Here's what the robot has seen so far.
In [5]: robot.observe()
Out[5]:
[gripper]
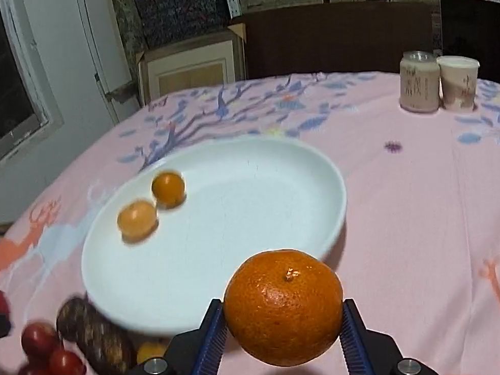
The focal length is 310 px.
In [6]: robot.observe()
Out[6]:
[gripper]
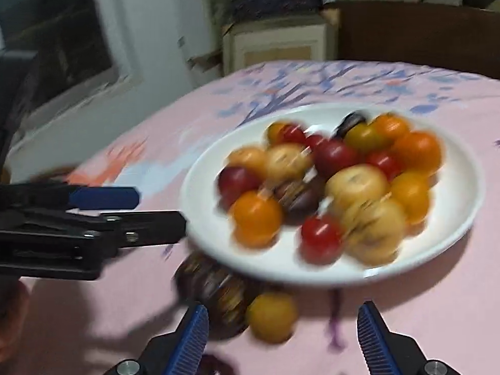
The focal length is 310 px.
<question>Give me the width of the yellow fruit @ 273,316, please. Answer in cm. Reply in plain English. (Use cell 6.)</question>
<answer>Around 3.0 centimeters across.</answer>
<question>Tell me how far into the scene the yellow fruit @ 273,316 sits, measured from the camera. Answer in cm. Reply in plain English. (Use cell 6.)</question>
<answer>That's 17.2 centimeters.</answer>
